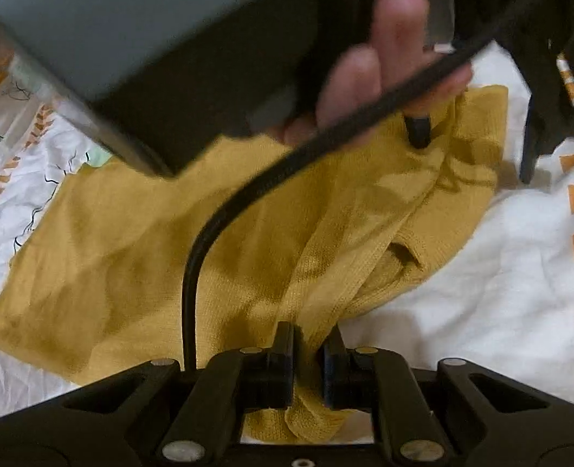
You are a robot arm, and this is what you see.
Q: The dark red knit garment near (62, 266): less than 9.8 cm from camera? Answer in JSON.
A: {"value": null}
